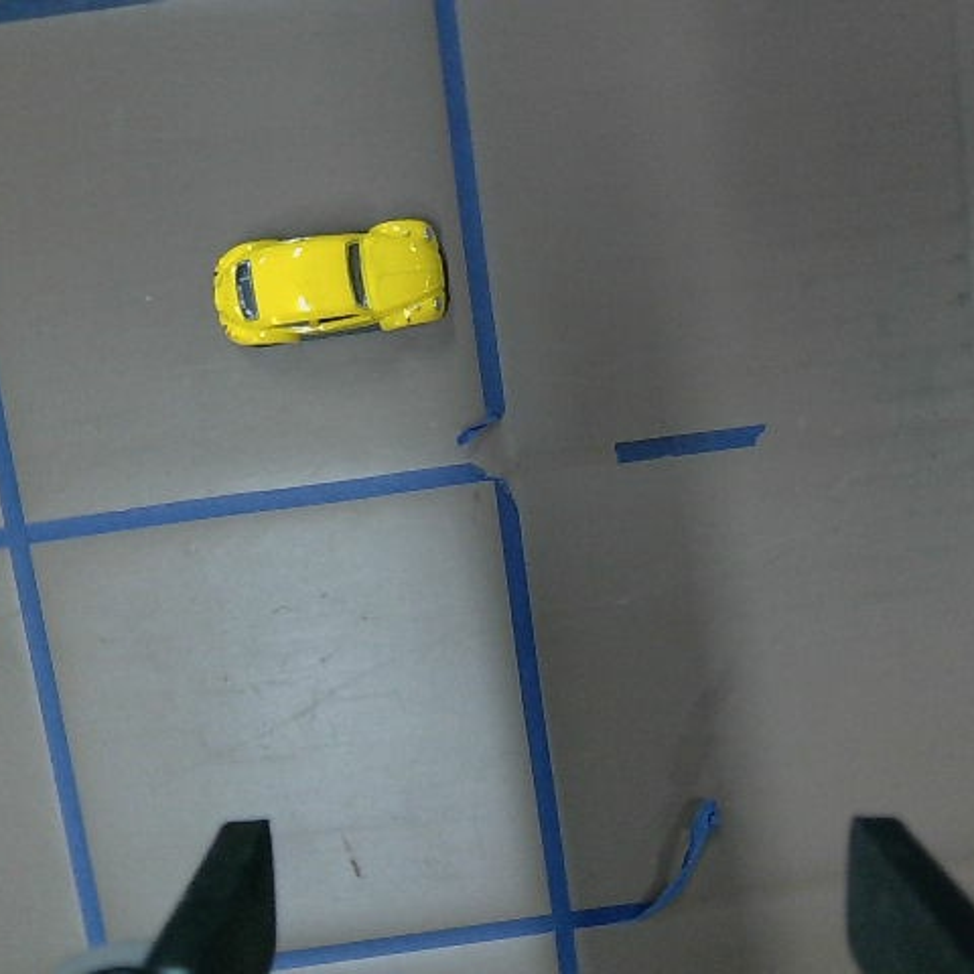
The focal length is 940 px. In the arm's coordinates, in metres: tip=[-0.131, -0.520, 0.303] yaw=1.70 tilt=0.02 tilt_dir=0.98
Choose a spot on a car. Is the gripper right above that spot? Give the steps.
Car: pixel (281, 293)
Going straight down, the gripper lands at: (509, 532)
Gap right in the image: about -0.102 m
Gap up in the image: about 0.115 m
Image right, in the arm's axes = (cos(yaw), sin(yaw)) = (cos(1.70), sin(1.70)) = (-0.129, 0.992)
Image up, in the arm's axes = (-sin(yaw), cos(yaw)) = (-0.992, -0.129)
Move = gap right * image right + gap up * image up = -0.102 * (-0.129, 0.992) + 0.115 * (-0.992, -0.129) = (-0.101, -0.116) m
Target = tip + move = (-0.131, -0.520) + (-0.101, -0.116) = (-0.232, -0.636) m
Length of the move = sqrt((-0.101)^2 + (-0.116)^2) = 0.154 m
Lined up (within 0.02 m)? 0.154 >= 0.02, so no
